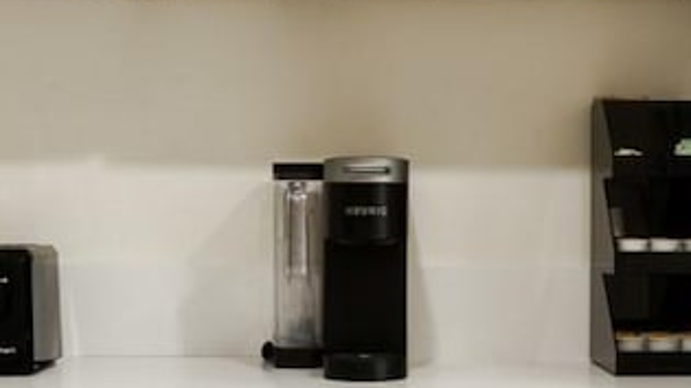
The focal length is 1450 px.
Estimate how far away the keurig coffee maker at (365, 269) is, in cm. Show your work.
Opposite edges: (366, 157), (363, 381)
Real size ≈ 31.3 cm
Size in the image = √((366 - 363)² + (381 - 157)²) = 224 px
Depth = focal length × real size / size in the image = 1450 × 31.3 / 224 = 202.6 cm
